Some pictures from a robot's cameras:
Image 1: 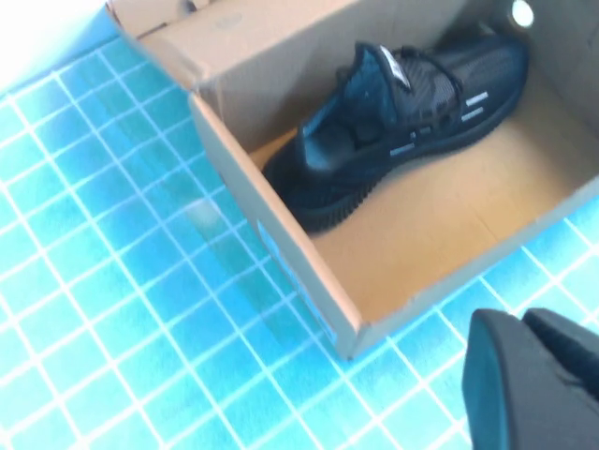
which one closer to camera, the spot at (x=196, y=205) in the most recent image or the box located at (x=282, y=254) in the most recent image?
The box located at (x=282, y=254) in the most recent image
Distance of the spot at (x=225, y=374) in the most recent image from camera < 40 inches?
Yes
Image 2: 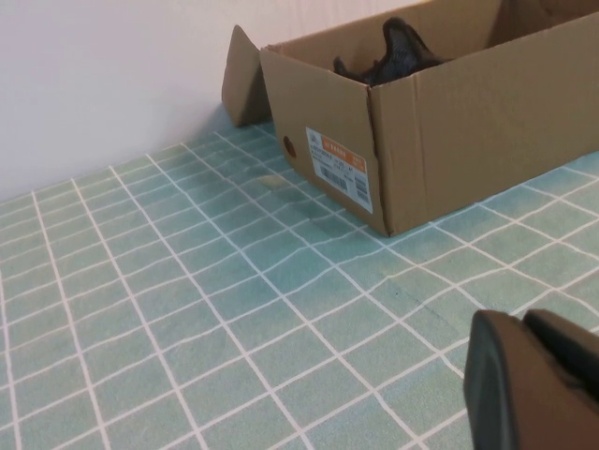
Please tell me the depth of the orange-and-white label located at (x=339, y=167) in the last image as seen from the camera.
Around 19.2 inches
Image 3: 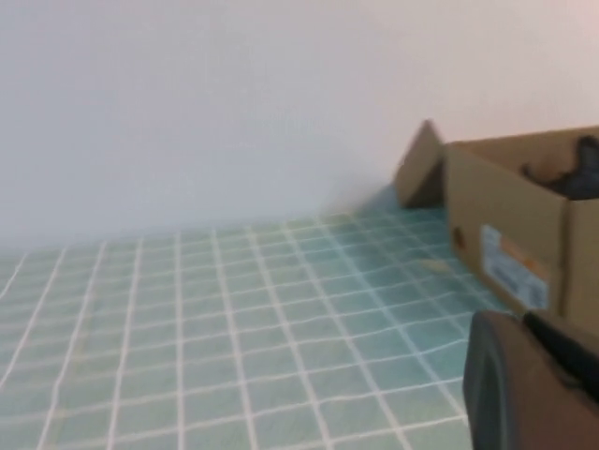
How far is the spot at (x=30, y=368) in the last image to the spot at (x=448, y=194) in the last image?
Around 17.1 inches
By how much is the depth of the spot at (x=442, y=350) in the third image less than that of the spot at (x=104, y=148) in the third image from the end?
3.4 inches
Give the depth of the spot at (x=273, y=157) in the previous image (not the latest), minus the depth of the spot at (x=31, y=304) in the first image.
6.0 inches
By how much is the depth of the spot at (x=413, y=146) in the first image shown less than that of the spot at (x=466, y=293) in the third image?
2.9 inches
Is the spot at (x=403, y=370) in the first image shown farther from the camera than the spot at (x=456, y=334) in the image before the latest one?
Yes
